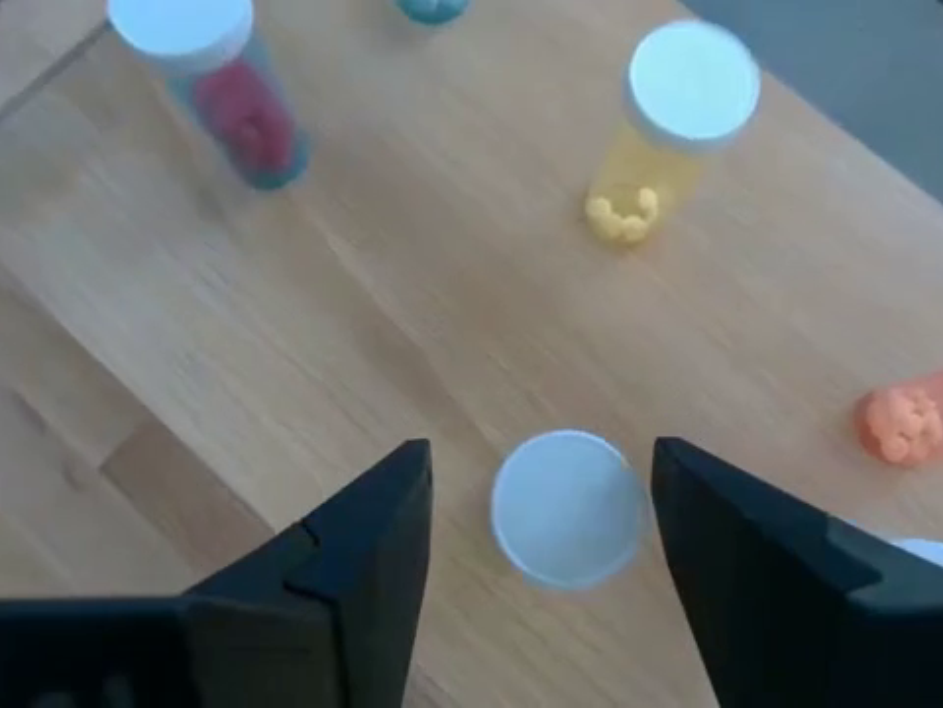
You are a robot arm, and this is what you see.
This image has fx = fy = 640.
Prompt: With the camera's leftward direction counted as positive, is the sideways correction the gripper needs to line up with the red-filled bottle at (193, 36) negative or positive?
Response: Positive.

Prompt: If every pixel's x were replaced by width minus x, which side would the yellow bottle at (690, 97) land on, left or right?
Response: Left.

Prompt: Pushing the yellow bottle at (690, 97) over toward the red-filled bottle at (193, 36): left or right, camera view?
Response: Left.

